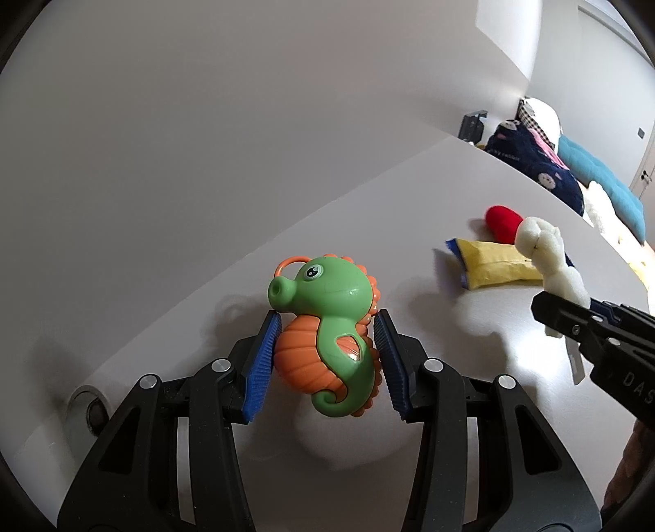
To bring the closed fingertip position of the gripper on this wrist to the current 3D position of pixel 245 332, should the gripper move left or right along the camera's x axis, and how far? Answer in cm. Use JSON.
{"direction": "left", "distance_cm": 5.3}

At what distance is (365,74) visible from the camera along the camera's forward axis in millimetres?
159

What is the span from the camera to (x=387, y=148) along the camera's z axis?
0.25 metres

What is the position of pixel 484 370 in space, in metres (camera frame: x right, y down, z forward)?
(0.102, 0.072, 0.132)

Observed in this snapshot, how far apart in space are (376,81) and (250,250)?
176 millimetres

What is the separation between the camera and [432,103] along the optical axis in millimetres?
261

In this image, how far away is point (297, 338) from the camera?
0.10 meters

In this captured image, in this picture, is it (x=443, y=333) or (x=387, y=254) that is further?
(x=387, y=254)

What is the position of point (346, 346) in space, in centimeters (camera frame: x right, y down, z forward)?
(0.7, 3.3, 9.6)

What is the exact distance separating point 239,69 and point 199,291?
0.483 feet

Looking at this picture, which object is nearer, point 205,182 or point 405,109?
point 205,182

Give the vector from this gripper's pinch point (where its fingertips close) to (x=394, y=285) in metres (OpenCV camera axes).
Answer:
(0.047, -0.018, 0.044)

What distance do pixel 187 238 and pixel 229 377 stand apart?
3.97 inches

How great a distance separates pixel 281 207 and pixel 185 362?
13.2cm

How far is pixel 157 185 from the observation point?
0.344 ft

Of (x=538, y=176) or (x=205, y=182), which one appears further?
(x=538, y=176)

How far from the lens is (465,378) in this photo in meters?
0.07

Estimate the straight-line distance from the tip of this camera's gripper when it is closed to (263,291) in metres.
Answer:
0.06

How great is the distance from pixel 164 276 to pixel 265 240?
0.277 feet

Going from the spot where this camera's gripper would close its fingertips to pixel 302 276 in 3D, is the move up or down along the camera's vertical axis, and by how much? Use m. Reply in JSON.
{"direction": "up", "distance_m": 0.028}

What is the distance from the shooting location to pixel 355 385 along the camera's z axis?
90 mm

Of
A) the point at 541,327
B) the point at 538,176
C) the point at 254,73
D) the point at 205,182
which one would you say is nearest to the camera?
the point at 254,73

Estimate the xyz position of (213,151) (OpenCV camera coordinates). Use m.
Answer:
(-0.063, -0.061, 0.119)

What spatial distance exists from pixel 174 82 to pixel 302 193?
133 mm

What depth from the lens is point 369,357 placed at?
0.319 ft

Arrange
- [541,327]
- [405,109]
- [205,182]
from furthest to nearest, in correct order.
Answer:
[405,109], [541,327], [205,182]

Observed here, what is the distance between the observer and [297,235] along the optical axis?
203mm
